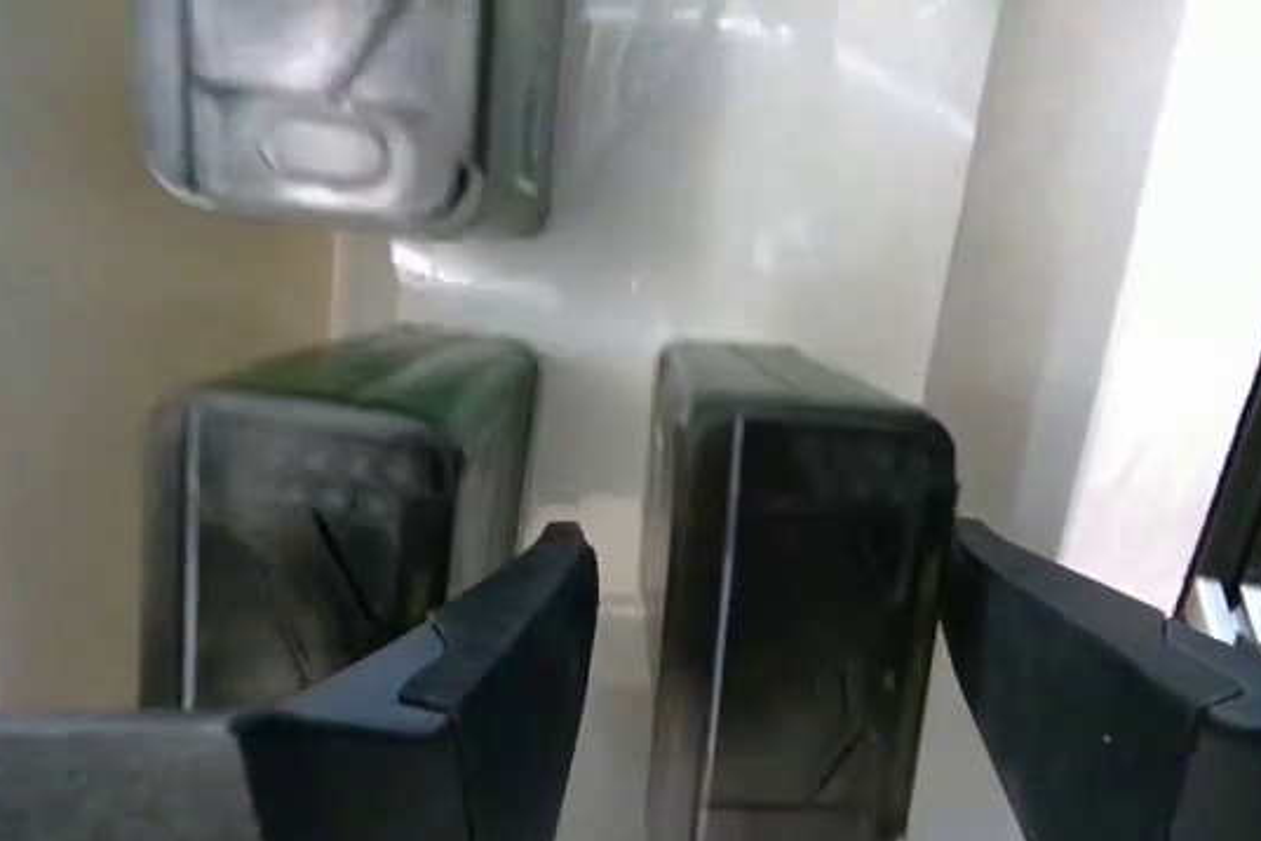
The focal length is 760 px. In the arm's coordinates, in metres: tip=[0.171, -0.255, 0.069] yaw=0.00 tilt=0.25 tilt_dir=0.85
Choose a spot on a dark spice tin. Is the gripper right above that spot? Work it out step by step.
Dark spice tin: at (794, 576)
Going straight down, the gripper lands at: (764, 562)
Gap right in the picture: about -0.002 m
Gap up in the picture: about 0.006 m
Picture right, in the arm's axes = (cos(yaw), sin(yaw)) = (cos(0.00), sin(0.00)) = (1.000, 0.000)
Picture up, in the arm's axes = (-sin(yaw), cos(yaw)) = (0.000, 1.000)
Move = gap right * picture right + gap up * picture up = -0.002 * (1.000, 0.000) + 0.006 * (0.000, 1.000) = (-0.002, 0.006) m
Goal = tip + move = (0.171, -0.255) + (-0.002, 0.006) = (0.169, -0.249) m
Distance to move = sqrt((-0.002)^2 + 0.006^2) = 0.006 m
Lined up (within 0.02 m)? 0.006 < 0.02, so yes
